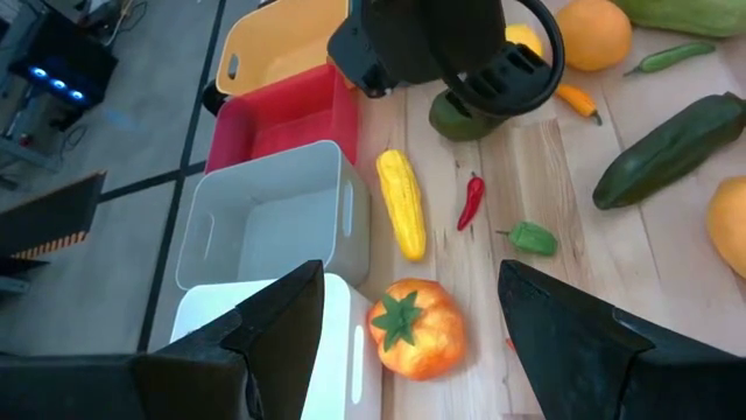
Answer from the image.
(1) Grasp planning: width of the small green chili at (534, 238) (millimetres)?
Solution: around 26 mm
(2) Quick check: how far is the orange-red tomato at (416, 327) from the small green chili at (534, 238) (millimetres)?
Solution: around 124 mm
